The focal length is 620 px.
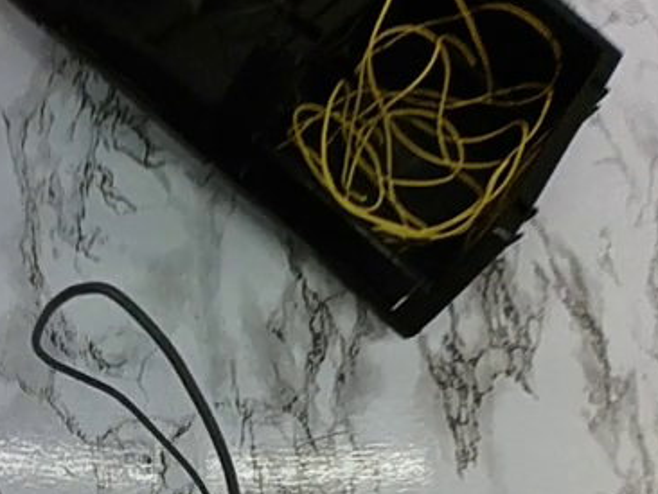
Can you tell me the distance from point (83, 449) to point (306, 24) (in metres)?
0.21

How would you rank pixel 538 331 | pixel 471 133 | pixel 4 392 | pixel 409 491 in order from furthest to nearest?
pixel 471 133 → pixel 538 331 → pixel 409 491 → pixel 4 392

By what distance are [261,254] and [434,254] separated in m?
0.08

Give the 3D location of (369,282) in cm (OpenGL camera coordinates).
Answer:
(1.8, -1.6, -27.0)

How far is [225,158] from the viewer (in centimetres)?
27.2

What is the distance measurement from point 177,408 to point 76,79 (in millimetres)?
181

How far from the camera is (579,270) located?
13.25 inches

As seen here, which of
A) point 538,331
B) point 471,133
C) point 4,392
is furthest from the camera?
point 471,133

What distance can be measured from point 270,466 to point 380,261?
10.4cm

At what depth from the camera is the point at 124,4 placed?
8.7cm

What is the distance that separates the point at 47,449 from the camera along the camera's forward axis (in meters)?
0.25

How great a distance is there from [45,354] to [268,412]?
4.18 inches

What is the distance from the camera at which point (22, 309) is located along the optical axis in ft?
0.86

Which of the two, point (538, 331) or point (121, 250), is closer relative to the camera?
point (121, 250)

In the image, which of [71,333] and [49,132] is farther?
[49,132]

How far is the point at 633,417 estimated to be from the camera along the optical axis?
1.041ft

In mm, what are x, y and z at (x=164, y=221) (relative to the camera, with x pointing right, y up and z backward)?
(-79, 12, -292)

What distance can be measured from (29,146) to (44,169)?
1.6 cm

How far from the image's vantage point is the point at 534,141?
0.28 meters

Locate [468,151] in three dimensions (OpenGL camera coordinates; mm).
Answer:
(77, 51, -331)

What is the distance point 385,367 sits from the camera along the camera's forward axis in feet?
0.97

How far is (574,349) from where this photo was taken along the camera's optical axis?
321 millimetres

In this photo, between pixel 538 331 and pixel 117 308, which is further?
pixel 538 331
